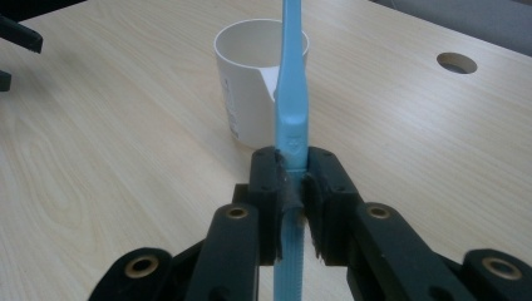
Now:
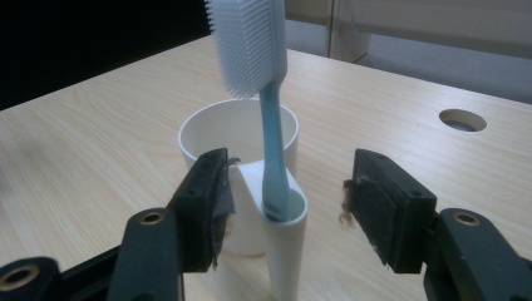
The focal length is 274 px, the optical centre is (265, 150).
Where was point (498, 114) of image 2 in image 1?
[491, 61]
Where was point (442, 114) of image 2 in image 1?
[440, 57]
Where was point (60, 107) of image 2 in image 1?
[86, 19]
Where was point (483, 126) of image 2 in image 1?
[474, 69]
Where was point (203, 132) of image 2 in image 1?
[232, 46]
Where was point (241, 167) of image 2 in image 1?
[266, 70]
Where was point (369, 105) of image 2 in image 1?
[375, 43]
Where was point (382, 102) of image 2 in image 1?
[388, 40]
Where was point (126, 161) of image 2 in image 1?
[155, 73]
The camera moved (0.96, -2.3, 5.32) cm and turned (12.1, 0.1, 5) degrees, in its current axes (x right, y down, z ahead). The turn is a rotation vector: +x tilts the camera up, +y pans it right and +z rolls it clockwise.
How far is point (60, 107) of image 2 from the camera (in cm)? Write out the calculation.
Same point in image 1: (86, 19)
Lens distortion: small
Without the rotation = (86, 19) rotated by (-12.1, -0.1, -5) degrees = (90, 99)
Disparity in x = 90 - 60 = 30 px
Pixels from centre = 90 - 265 = -175 px
Depth = (focal length * move right - pixels from centre * move ahead) / disparity = (274 * 0.96 - (-175) * 5.32) / 30 = (263.04 - (-931)) / 30 = 1194.04 / 30 = 39.8 cm
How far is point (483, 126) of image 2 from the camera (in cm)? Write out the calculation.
Same point in image 1: (474, 69)
Lens distortion: small
Without the rotation = (474, 69) rotated by (-12.1, -0.1, -5) degrees = (459, 112)
Disparity in x = 459 - 483 = -24 px
Pixels from centre = 459 - 265 = 194 px
Depth = (focal length * move right - pixels from centre * move ahead) / disparity = (274 * 0.96 - 194 * 5.32) / (-24) = (263.04 - 1032.08) / (-24) = -769.04 / (-24) = 32.0 cm
